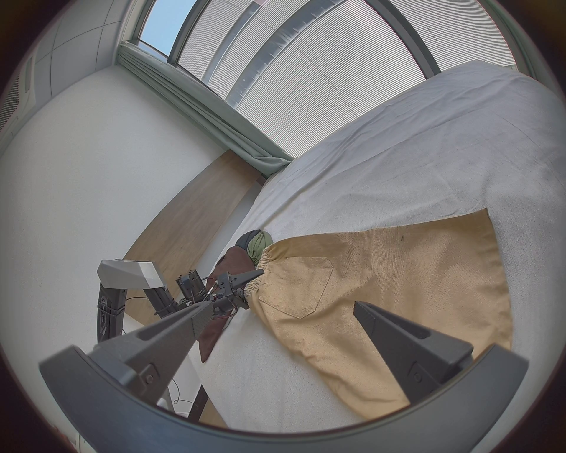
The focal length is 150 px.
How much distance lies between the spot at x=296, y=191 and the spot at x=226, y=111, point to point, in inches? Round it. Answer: 40 in
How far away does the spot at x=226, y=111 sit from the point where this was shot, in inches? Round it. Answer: 40 in
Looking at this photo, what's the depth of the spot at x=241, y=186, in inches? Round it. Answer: 50 in
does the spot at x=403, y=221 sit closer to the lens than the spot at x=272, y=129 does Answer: Yes
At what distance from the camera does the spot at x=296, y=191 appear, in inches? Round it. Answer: 25 in
